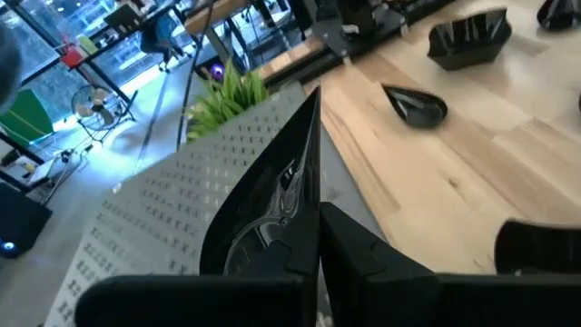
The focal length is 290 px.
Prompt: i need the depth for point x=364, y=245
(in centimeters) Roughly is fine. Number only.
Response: 7

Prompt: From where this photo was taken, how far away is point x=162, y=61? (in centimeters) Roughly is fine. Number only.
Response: 388

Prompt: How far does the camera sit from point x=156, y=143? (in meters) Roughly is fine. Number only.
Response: 2.77

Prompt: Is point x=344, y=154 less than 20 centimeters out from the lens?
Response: No.

